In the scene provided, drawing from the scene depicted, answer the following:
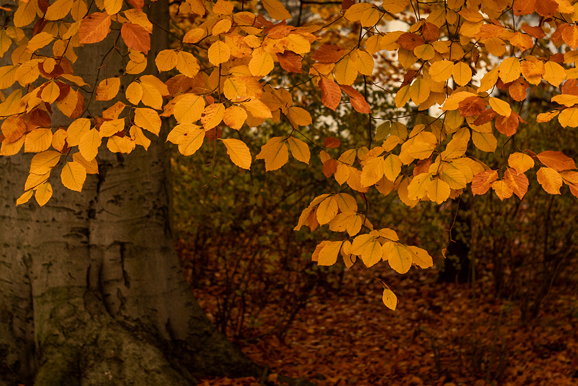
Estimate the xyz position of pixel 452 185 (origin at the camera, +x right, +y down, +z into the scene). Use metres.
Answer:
(0.48, -0.03, 2.42)

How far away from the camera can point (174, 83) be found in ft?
8.43

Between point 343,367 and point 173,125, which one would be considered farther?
point 343,367

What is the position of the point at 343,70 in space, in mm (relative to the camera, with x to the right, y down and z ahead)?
(170, -386, 2568)

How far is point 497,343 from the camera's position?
5.65 m

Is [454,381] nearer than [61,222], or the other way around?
[61,222]

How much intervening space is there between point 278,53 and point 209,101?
0.82ft

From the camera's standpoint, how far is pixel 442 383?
569cm

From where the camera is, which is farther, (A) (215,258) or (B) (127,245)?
(A) (215,258)

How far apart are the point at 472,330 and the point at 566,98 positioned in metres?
3.81

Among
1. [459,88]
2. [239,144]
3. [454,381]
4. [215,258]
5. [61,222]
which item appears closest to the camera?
[239,144]

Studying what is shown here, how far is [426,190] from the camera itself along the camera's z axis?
2399 millimetres

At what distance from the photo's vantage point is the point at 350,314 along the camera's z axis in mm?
7170

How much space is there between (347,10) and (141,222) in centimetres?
225

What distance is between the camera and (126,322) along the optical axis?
463 cm

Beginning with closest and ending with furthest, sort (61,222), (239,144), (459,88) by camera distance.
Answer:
(239,144) < (459,88) < (61,222)

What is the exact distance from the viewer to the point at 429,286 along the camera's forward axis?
7.94 m

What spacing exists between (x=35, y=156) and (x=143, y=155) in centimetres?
230

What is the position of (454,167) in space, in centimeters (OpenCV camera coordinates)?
(49, -8, 244)

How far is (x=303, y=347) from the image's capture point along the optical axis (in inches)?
247

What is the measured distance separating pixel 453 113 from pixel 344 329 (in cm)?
436

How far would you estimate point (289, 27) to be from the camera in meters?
2.38

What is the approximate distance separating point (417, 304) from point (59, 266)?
152 inches
